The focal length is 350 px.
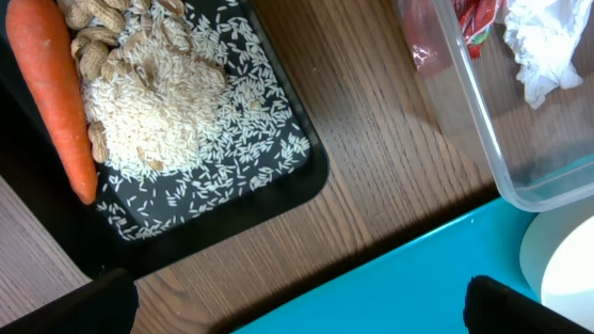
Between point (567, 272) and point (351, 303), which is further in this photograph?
point (351, 303)

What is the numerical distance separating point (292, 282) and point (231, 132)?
0.452 ft

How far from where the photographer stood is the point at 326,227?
0.914 ft

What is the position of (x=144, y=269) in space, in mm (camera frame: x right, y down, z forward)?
(-111, 75, 253)

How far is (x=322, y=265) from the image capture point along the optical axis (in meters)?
0.290

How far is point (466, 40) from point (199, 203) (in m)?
0.217

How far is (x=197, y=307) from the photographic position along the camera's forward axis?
0.302m

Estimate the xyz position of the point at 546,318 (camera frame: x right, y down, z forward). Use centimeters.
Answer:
(5.0, 3.0, 6.8)

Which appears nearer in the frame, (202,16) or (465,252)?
(202,16)

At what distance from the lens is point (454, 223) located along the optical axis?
0.270m

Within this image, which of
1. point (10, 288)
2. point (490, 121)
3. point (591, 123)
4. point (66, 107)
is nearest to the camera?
point (490, 121)

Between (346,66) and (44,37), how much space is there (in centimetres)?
18.5

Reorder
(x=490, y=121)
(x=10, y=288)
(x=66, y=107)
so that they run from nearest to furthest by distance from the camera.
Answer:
(x=490, y=121) < (x=66, y=107) < (x=10, y=288)

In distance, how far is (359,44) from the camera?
23.4 cm

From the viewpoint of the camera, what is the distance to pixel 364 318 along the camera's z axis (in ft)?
1.001

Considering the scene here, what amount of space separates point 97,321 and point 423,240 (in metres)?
0.249

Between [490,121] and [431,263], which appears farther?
[431,263]

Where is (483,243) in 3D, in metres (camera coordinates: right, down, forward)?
(0.154, 0.063, 0.283)

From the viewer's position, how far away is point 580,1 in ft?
0.660

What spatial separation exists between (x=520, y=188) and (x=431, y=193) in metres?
0.099

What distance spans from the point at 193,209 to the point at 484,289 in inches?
8.72

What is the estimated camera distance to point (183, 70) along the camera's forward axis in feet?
0.740

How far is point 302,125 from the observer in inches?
9.76
